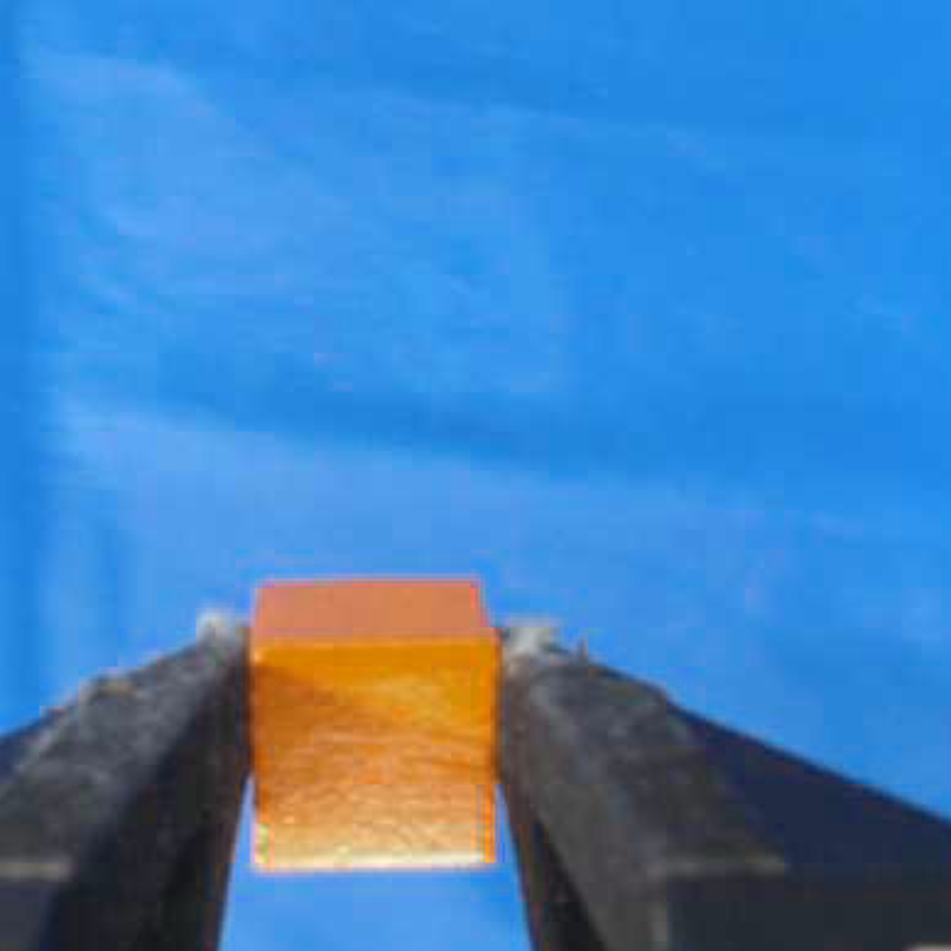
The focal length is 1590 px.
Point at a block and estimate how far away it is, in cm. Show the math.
Position in the image: (371, 721)
Opposite edges: (376, 579), (376, 868)
Apparent size = 868 - 579 = 289 px
Physical size: about 2.9 cm
Distance = focal length * physical size / apparent size = 1590 * 2.9 / 289 = 16.0 cm
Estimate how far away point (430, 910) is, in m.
0.374
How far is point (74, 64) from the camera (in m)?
0.320
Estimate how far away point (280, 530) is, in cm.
34.8
